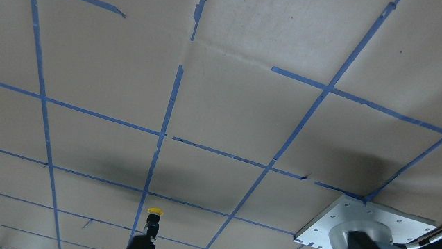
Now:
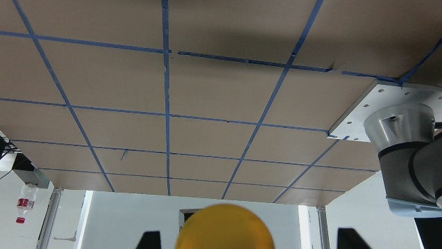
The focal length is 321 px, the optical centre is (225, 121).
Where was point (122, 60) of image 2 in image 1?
[118, 134]
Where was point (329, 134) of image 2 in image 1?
[295, 238]
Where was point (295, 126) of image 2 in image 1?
[264, 224]
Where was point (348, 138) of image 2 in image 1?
[313, 244]
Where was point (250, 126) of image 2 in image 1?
[222, 217]
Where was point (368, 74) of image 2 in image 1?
[337, 188]
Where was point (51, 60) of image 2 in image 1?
[51, 121]
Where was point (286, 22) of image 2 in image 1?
[273, 131]
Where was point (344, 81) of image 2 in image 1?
[316, 190]
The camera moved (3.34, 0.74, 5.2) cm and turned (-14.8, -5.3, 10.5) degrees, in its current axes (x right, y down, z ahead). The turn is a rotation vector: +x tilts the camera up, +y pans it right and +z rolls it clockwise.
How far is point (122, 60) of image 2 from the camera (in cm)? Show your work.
In image 1: (118, 134)
Lens distortion: small
Without the rotation = (118, 134) rotated by (14.8, 5.3, -10.5) degrees = (145, 68)
Disparity in x = 145 − 122 = 23 px
Pixels from centre = 145 − 225 = -80 px
Depth = (focal length × move right − pixels from centre × move ahead) / disparity = (321 × 3.34 − (-80) × 5.2) / 23 = (1072.14 − (-416)) / 23 = 1488.14 / 23 = 64.7 cm
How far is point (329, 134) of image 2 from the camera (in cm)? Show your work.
In image 1: (295, 238)
Lens distortion: small
Without the rotation = (295, 238) rotated by (14.8, 5.3, -10.5) degrees = (335, 136)
Disparity in x = 335 − 329 = 6 px, too small to triangulate
Depth ≈ 87.8 cm
